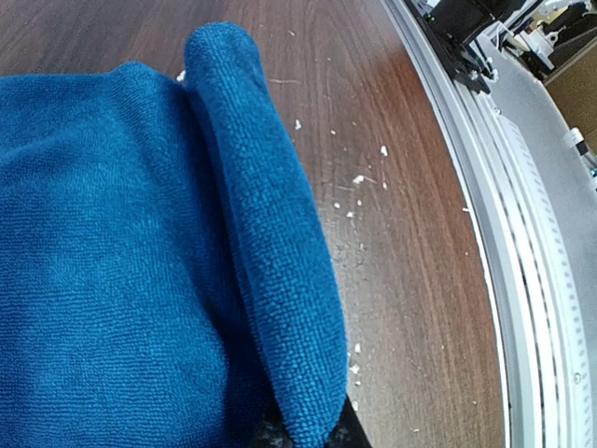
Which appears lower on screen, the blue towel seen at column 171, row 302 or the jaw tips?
the jaw tips
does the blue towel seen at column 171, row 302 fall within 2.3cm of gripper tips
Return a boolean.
false
